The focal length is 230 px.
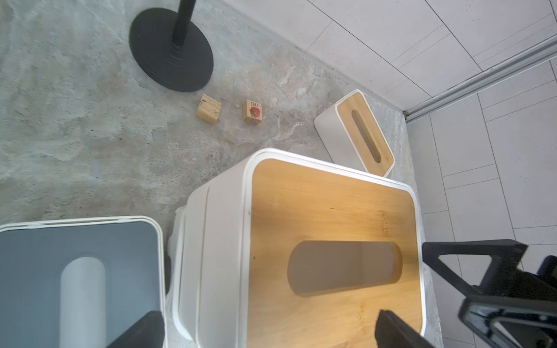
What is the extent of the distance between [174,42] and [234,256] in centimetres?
32.5

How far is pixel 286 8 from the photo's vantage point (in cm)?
46.0

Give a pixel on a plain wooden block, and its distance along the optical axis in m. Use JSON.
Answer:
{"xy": [208, 108], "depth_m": 0.330}

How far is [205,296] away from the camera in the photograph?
134 millimetres

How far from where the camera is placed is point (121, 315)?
0.188m

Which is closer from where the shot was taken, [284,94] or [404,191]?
[404,191]

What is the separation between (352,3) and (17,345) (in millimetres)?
617

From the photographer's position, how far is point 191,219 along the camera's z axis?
0.186 m

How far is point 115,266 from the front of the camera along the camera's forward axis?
0.193 metres

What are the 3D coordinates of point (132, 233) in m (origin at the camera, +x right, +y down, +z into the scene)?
(-0.138, 0.053, 0.206)

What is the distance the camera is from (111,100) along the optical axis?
27.3cm

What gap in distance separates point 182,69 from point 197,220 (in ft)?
0.792

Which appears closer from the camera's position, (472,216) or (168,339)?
(168,339)

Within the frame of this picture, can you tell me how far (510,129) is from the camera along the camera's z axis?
0.598 metres

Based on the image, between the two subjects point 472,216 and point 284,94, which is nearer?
point 284,94

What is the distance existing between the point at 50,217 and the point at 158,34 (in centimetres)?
24.8

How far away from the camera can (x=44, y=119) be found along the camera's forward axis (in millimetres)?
231

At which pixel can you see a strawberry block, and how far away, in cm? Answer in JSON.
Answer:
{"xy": [252, 109], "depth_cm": 37.7}

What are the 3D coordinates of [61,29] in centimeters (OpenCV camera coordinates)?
(-24.9, -15.5, 26.3)
